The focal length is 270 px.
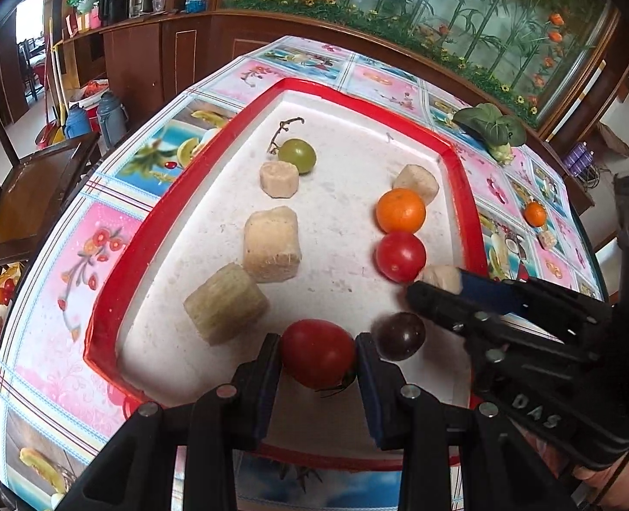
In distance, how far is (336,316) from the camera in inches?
5.54

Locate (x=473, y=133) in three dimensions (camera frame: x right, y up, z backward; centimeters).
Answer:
(28.2, 22.4, -38.0)

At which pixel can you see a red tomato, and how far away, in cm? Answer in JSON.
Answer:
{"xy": [318, 351], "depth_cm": 10.0}

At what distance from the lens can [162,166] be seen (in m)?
0.164

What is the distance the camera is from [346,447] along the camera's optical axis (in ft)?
0.343

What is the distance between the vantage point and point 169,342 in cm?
11.2

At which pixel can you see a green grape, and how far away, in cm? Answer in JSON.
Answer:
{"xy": [298, 156], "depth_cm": 17.9}

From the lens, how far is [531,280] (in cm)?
12.7

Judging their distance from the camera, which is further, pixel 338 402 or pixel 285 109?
pixel 285 109

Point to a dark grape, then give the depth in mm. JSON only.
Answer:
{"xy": [399, 335], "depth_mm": 119}

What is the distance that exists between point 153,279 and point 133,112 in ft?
5.099

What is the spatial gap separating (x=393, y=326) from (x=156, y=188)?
0.558ft

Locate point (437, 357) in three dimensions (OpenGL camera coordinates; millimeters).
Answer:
(75, -62, -142)

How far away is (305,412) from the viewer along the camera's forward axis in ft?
0.363

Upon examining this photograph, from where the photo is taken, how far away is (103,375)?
0.071 m

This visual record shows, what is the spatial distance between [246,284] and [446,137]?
36.2 centimetres

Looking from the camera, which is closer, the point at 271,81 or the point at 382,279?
the point at 382,279

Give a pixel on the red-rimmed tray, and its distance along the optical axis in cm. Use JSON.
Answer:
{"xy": [117, 286], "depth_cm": 9.9}

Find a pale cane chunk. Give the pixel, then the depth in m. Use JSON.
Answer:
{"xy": [441, 277], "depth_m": 0.141}

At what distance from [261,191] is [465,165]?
27.4 centimetres

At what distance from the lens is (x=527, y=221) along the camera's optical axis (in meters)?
0.275

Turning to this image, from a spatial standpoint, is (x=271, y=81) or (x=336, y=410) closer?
(x=336, y=410)
